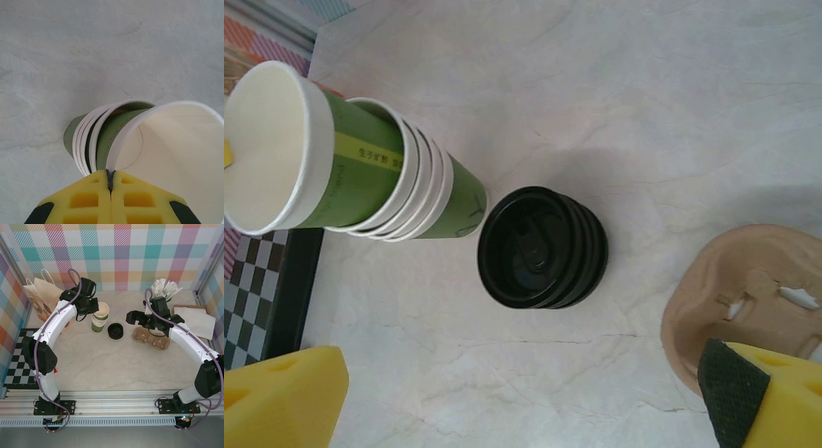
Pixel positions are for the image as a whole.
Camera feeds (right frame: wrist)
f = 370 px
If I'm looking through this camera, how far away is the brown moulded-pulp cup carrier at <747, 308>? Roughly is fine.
approx. 23 centimetres
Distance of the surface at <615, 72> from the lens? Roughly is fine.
approx. 32 centimetres
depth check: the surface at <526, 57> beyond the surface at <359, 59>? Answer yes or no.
no
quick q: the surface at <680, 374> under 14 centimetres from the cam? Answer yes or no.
no
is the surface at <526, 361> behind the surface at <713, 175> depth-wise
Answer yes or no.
yes
